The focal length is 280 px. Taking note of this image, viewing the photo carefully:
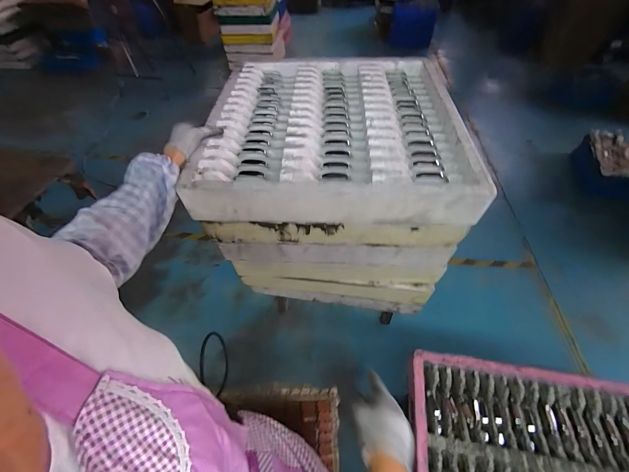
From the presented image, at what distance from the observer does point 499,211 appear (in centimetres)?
180.1

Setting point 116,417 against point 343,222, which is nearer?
point 116,417

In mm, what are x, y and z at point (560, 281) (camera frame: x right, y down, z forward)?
(1699, 311, 1913)

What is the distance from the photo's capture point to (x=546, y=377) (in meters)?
0.698

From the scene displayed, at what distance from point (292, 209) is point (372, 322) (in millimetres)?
1052

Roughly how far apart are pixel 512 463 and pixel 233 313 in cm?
115.3

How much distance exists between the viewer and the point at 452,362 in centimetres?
71.3

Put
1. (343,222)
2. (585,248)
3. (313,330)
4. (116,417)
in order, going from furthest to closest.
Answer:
(585,248) → (313,330) → (343,222) → (116,417)

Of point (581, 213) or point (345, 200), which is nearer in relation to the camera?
point (345, 200)

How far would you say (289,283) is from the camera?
79.8 cm

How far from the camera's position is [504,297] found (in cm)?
142.6

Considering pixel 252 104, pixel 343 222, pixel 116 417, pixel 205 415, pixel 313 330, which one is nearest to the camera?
pixel 116 417

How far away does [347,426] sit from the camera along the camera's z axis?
112.2 centimetres

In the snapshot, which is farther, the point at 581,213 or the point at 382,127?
the point at 581,213

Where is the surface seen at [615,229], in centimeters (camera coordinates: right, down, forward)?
(191.3, -3.9, 175.7)

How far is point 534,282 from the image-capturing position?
1.501 m

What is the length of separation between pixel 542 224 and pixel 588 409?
1.798 metres

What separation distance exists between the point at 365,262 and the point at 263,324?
87.2 centimetres

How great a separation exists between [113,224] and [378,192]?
42.9 cm

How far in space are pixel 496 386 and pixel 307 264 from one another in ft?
1.870

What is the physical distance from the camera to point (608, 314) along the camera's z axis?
1651mm

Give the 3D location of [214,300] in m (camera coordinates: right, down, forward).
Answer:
(-0.528, 0.340, 1.465)

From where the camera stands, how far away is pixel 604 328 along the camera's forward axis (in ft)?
5.364
